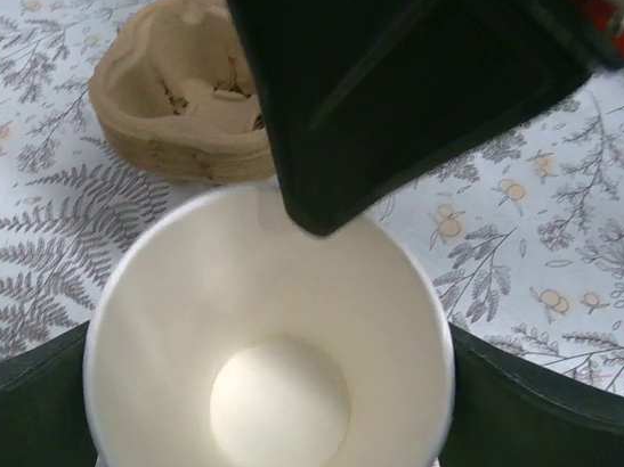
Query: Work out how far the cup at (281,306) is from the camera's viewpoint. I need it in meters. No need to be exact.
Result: 0.15 m
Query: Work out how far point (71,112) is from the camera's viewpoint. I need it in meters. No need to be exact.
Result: 0.30 m
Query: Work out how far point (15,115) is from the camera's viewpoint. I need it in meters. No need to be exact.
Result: 0.30 m
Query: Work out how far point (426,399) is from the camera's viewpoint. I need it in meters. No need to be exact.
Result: 0.11 m
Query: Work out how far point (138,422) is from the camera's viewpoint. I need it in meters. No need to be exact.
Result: 0.11 m
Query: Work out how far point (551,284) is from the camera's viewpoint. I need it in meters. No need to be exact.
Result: 0.26 m
